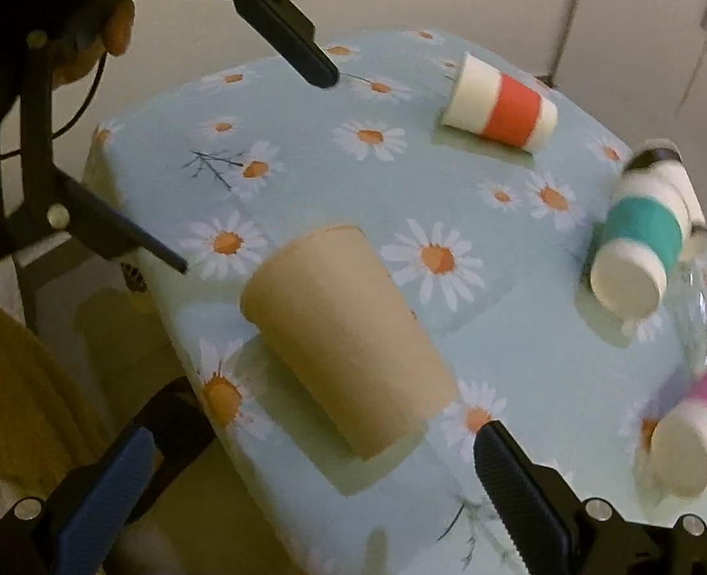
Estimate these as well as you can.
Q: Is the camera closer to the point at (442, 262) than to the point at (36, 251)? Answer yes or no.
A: Yes.
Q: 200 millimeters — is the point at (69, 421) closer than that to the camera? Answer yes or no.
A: No.
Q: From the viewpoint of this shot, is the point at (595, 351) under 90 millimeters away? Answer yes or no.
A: No.
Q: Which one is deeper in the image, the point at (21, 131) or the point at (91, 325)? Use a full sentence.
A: Of the point at (91, 325) and the point at (21, 131), the one with the larger depth is the point at (91, 325).
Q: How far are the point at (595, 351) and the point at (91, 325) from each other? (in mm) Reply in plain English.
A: Straight-line distance, the point at (595, 351) to the point at (91, 325): 795 millimeters.
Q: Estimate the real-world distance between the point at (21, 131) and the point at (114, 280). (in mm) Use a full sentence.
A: The real-world distance between the point at (21, 131) and the point at (114, 280) is approximately 744 millimeters.
